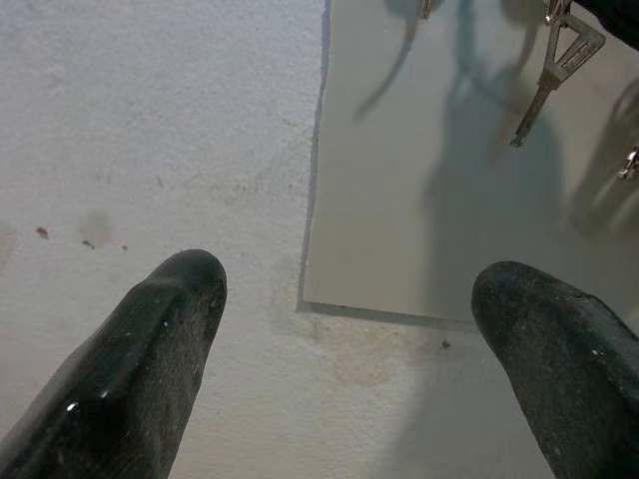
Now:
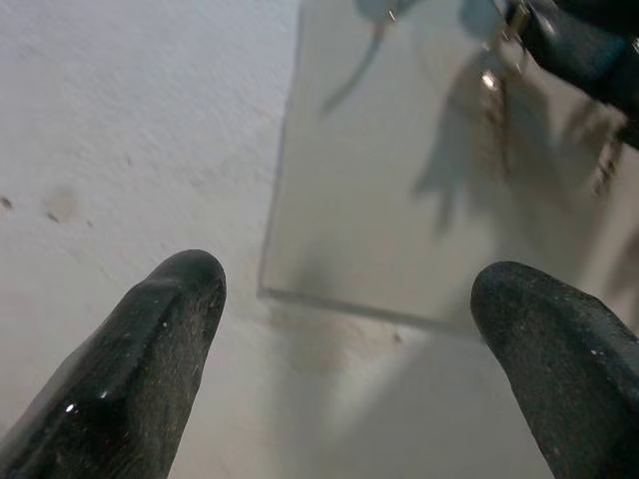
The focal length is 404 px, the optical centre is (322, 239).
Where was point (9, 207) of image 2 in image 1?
[45, 235]
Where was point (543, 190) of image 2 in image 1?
[593, 183]
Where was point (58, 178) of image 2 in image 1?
[90, 204]
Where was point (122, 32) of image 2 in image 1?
[144, 52]
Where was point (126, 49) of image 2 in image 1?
[149, 69]
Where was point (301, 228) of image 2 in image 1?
[339, 238]
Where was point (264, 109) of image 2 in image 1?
[294, 120]
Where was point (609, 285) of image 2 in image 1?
out of view
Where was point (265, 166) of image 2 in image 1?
[298, 178]
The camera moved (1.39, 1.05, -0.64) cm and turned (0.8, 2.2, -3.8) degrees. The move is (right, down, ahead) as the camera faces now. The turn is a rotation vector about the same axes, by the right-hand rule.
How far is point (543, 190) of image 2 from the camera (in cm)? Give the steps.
Match in image 1: (593, 183)
Lens distortion: small
Corrected for the turn = (593, 183) rotated by (-0.8, -2.2, 3.8) degrees = (574, 207)
Shift in x = 574 − 543 = 31 px
Pixels from centre = 574 − 322 = 252 px
Depth = (focal length × move right − pixels from centre × move ahead) / shift = (404 × 1.39 − 252 × (-0.64)) / 31 = (561.56 − (-161.28)) / 31 = 722.84 / 31 = 23.3 cm
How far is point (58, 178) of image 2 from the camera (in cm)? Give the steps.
Match in image 1: (90, 204)
Lens distortion: small
Corrected for the turn = (90, 204) rotated by (-0.8, -2.2, 3.8) degrees = (72, 193)
Shift in y = 193 − 178 = 15 px
Pixels from centre = 193 − 239 = -46 px
Depth = (focal length × move down − pixels from centre × move ahead) / shift = (404 × 1.05 − (-46) × (-0.64)) / 15 = (424.2 − 29.44) / 15 = 394.76 / 15 = 26.3 cm
